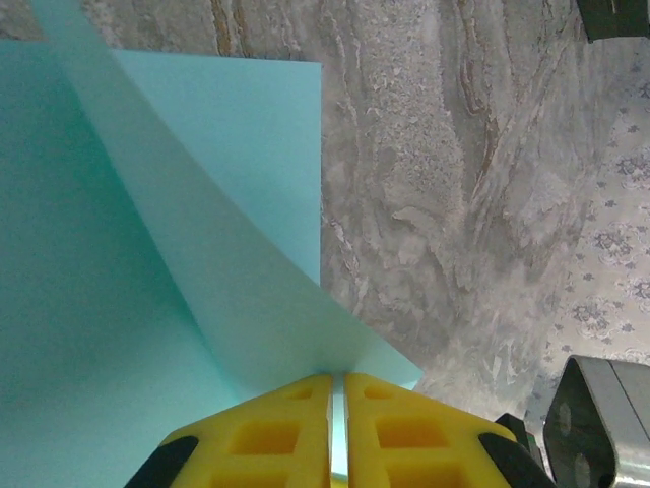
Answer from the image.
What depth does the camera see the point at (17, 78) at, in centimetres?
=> 6.7 cm
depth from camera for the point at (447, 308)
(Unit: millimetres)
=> 238 mm
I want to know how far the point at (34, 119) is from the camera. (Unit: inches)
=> 2.8 in
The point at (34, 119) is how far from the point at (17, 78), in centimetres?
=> 0.7 cm
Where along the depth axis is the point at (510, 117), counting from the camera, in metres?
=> 0.240 m
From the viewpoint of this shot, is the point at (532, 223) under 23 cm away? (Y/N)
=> N
